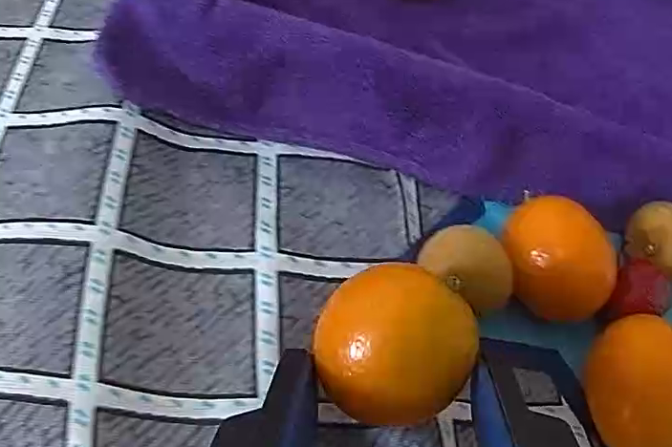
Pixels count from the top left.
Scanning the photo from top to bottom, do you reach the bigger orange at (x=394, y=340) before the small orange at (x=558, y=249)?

no

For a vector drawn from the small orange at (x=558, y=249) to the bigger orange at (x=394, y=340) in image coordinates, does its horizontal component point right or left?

left

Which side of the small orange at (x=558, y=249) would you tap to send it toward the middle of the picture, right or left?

right

